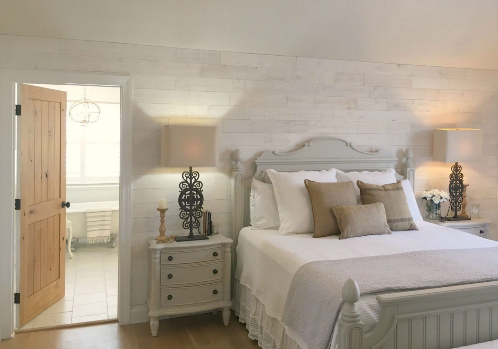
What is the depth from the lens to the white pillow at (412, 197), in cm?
393.9
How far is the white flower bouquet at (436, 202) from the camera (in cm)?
427.3
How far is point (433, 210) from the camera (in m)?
4.301
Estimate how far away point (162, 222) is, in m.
3.473
